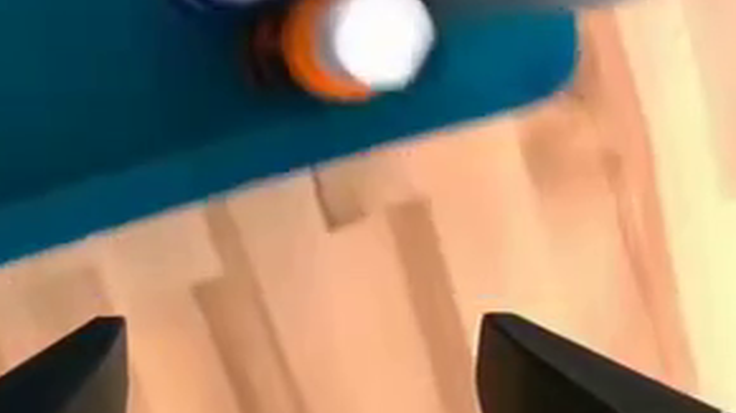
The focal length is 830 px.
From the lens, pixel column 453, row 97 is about 293 mm away.
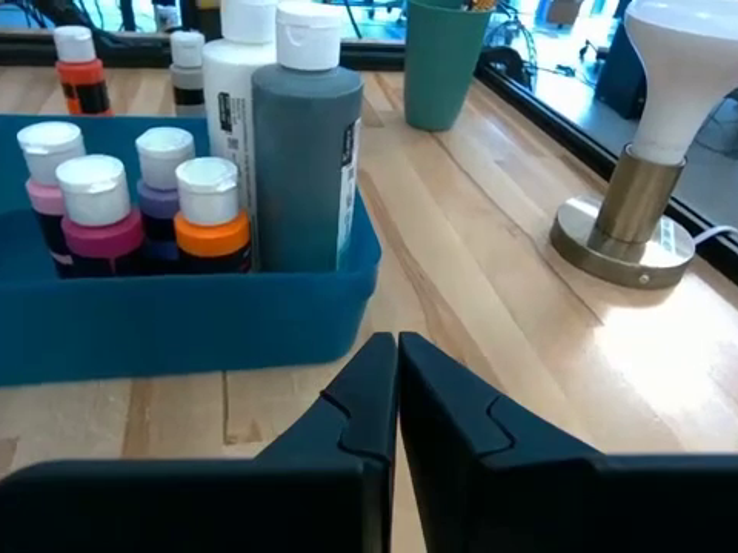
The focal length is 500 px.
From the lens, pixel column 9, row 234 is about 332 mm away.
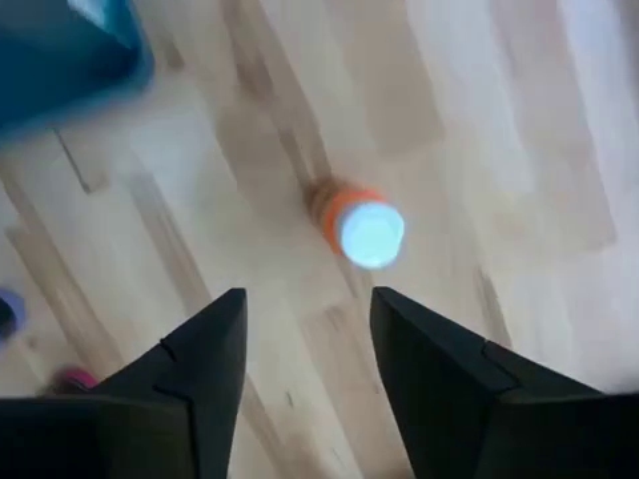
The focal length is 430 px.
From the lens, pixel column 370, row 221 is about 180 mm away.
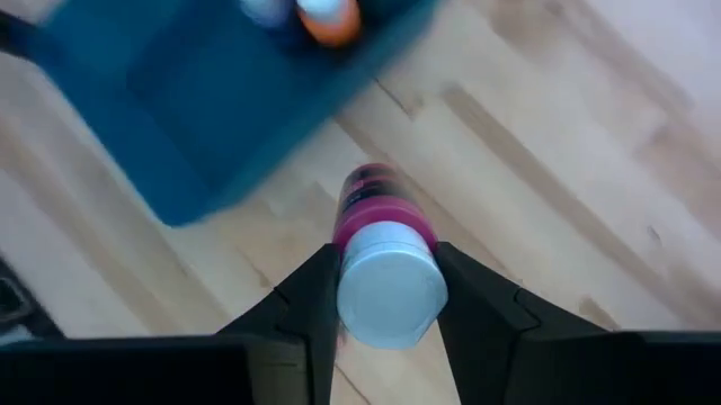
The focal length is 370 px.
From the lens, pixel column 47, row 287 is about 340 mm away.
